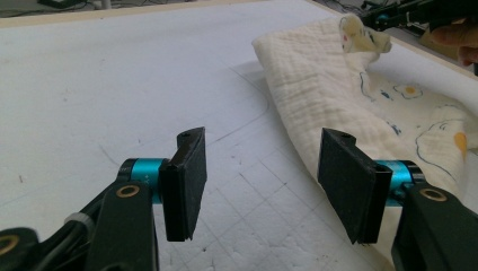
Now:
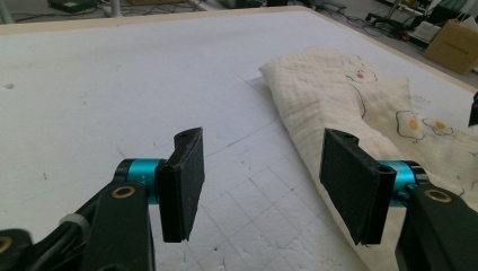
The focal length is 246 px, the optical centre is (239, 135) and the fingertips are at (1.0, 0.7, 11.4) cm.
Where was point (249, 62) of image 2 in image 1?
[240, 52]
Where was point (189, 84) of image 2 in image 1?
[177, 76]
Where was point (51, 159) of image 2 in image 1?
[28, 161]
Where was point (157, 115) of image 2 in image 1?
[142, 111]
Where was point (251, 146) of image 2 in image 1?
[243, 139]
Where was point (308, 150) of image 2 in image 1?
[303, 141]
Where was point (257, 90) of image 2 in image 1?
[248, 81]
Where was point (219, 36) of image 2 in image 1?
[208, 27]
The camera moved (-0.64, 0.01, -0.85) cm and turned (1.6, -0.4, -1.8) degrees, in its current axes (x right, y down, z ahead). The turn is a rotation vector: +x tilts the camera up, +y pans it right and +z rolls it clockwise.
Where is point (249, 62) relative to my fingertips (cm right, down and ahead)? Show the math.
Same point in image 1: (240, 52)
Lens distortion: small
Corrected for the turn = (240, 52) rotated by (-1.6, 0.4, 1.8) degrees = (244, 60)
Disparity in x = 244 − 249 = -5 px, too small to triangulate
Estimated depth ≈ 29.9 cm
Right of the camera = (x − centre x) × depth / focal length = (249 − 239) × 29.9 / 246 = 1.2 cm
Down from the camera = (y − centre y) × depth / focal length = (62 − 135) × 29.9 / 246 = -8.9 cm
Offset = (right, down, depth) − fingertips = (1.2, -8.9, 29.9) − (1.0, 0.7, 11.4) = (0.2, -9.6, 18.5) cm
Between the fingers? no
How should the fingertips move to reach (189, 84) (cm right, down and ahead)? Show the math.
Same point in image 1: (177, 76)
Lens distortion: small
Corrected for the turn = (177, 76) rotated by (-1.6, 0.4, 1.8) degrees = (181, 81)
Disparity in x = 181 − 189 = -8 px, too small to triangulate
Estimated depth ≈ 24.1 cm
Right of the camera = (x − centre x) × depth / focal length = (189 − 239) × 24.1 / 246 = -4.9 cm
Down from the camera = (y − centre y) × depth / focal length = (84 − 135) × 24.1 / 246 = -5.0 cm
Offset = (right, down, depth) − fingertips = (-4.9, -5.0, 24.1) − (1.0, 0.7, 11.4) = (-5.9, -5.7, 12.7) cm
Between the fingers? no
